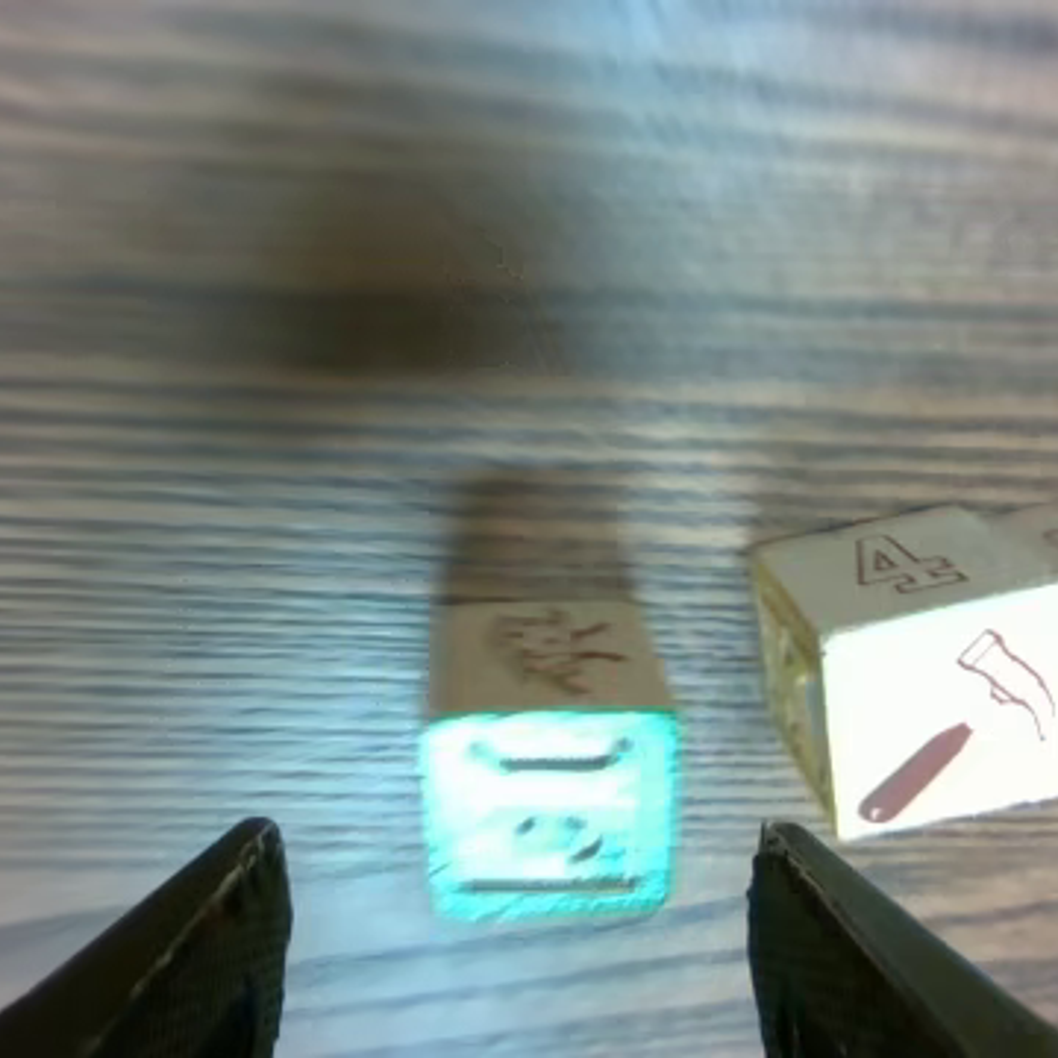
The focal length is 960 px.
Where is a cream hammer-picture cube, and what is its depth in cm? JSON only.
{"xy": [918, 612], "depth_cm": 10.9}
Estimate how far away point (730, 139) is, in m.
0.118
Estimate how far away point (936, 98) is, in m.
0.117
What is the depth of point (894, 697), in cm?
11.1
